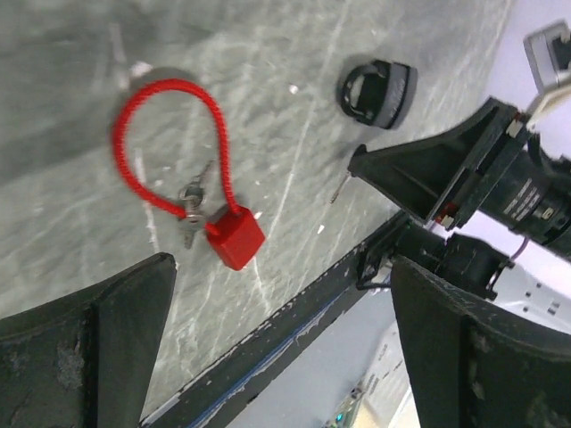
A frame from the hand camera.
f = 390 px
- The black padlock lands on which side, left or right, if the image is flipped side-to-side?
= left
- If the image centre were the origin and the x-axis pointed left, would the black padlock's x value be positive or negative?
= negative
